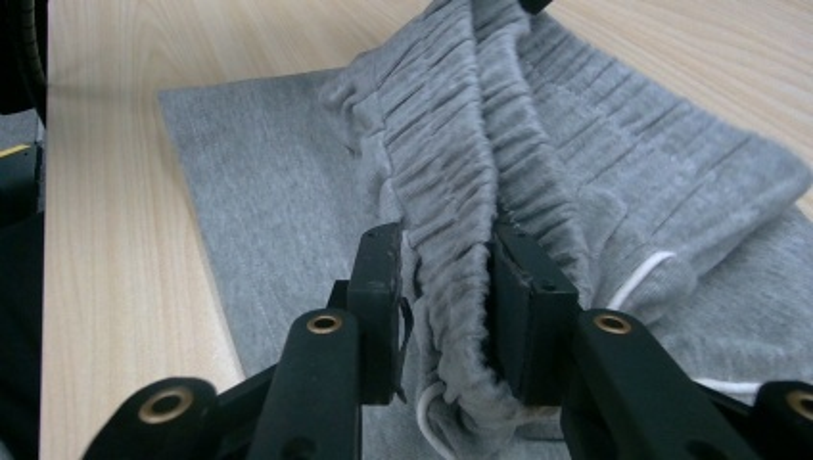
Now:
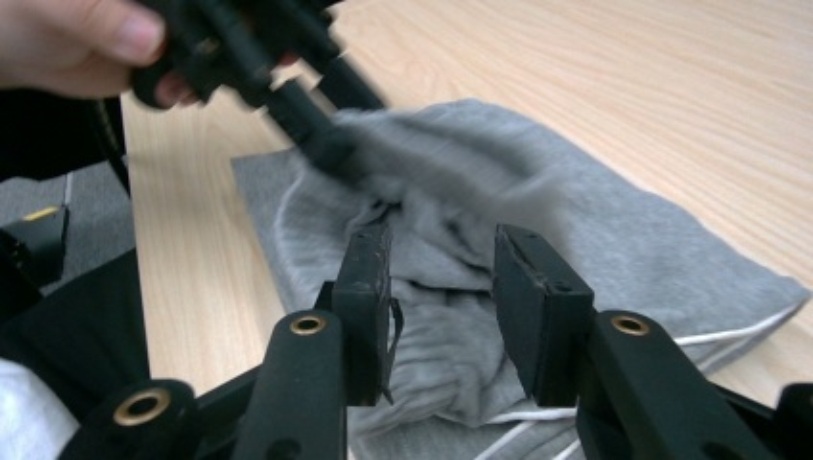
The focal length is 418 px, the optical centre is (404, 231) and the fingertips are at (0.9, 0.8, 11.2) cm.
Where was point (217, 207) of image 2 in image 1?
[149, 152]
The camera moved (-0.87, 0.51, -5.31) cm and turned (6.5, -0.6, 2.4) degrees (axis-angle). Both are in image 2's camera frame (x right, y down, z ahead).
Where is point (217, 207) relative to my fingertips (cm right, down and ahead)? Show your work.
Same point in image 1: (149, 152)
Lens distortion: small
Without the rotation = (149, 152) rotated by (-6.5, 0.6, -2.4) degrees = (156, 211)
Disparity in x = 156 - 217 = -61 px
Pixels from centre = 156 - 404 = -248 px
Depth = (focal length * move right - pixels from centre * move ahead) / disparity = (418 * (-0.87) - (-248) * (-5.31)) / (-61) = (-363.66 - 1316.88) / (-61) = -1680.54 / (-61) = 27.5 cm
Right of the camera = (x - centre x) * depth / focal length = (217 - 404) * 27.5 / 418 = -12.3 cm
Down from the camera = (y - centre y) * depth / focal length = (207 - 231) * 27.5 / 418 = -1.6 cm
Offset = (right, down, depth) - fingertips = (-12.3, -1.6, 27.5) - (0.9, 0.8, 11.2) = (-13.2, -2.4, 16.3) cm
If I closed now, would that point be between the fingertips? no
